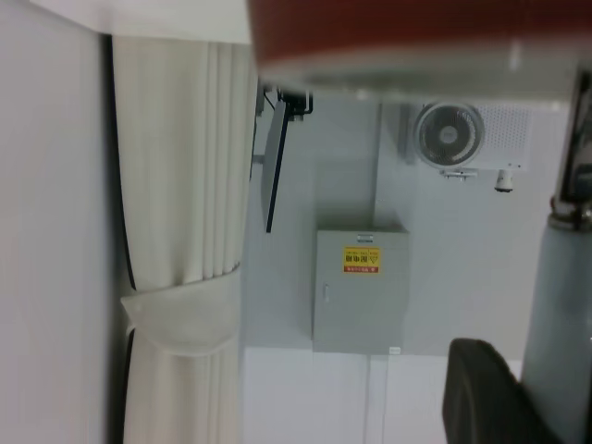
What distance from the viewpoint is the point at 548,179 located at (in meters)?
2.866

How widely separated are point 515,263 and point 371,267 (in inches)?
29.23

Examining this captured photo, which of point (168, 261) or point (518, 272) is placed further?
point (518, 272)

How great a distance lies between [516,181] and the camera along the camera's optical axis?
9.430 feet

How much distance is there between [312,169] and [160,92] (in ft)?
7.416

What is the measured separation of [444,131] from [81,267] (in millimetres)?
2069

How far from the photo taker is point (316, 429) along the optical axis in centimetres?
306.6

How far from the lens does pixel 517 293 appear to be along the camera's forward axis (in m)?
2.952

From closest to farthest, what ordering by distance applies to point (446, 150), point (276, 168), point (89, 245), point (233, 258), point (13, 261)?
point (13, 261), point (89, 245), point (233, 258), point (276, 168), point (446, 150)

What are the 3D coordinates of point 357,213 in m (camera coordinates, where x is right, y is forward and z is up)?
(0.345, 2.924, 0.073)

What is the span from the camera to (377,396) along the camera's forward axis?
9.948 feet

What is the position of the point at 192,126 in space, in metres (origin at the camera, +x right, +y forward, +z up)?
(-0.118, 0.675, 0.121)

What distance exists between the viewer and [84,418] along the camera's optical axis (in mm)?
658

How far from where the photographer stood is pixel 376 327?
2.974 metres

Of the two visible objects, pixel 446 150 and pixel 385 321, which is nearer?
pixel 446 150

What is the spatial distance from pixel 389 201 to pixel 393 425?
1.216 metres

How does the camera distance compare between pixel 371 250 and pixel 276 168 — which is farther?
pixel 371 250

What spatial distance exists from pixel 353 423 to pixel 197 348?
8.323ft

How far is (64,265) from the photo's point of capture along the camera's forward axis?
585 mm

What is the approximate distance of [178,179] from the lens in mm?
687

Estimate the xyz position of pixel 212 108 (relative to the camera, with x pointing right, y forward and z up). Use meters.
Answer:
(-0.096, 0.686, 0.144)

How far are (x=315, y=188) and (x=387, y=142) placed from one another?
16.87 inches

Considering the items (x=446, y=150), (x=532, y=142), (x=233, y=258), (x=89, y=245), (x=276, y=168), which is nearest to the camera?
(x=89, y=245)
